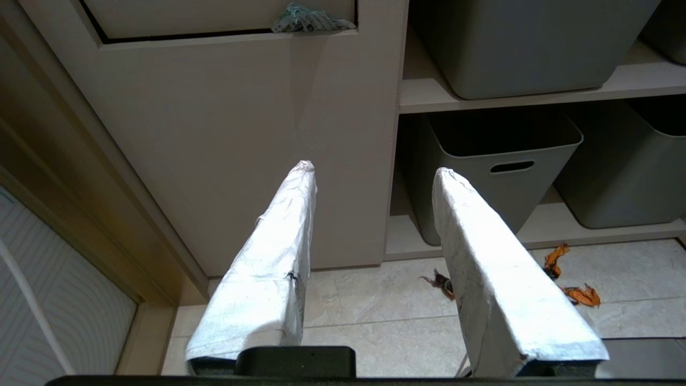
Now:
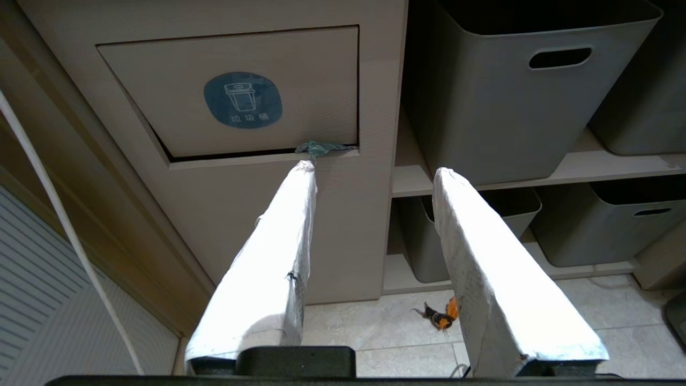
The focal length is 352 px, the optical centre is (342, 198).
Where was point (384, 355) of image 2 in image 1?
[387, 328]
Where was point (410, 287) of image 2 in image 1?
[417, 250]
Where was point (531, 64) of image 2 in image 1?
out of view
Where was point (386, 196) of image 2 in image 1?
[392, 107]
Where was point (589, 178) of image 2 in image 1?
[650, 92]
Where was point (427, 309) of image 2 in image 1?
[438, 276]
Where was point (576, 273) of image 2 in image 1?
[612, 236]
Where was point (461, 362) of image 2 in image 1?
hidden
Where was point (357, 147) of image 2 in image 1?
[355, 25]
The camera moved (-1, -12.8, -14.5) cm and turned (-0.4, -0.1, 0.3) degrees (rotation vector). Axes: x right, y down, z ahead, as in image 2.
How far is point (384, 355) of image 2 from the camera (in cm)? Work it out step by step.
Match in image 1: (387, 328)
Lens distortion: small
With the camera's turn undone = (387, 328) rotated by (0.4, 0.1, -0.3) degrees = (388, 325)
Shift in y = 325 - 355 = -30 px
Pixels from centre = 325 - 198 = 127 px
Depth = (focal length × move down - pixels from centre × move ahead) / shift = (352 × (-12.8) - 127 × (-14.5)) / (-30) = (-4505.6 - (-1841.5)) / (-30) = -2664.1 / (-30) = 88.8 cm
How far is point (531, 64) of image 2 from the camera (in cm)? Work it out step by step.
Match in image 1: out of view, so can't triangulate
Estimated depth ≈ 46.4 cm
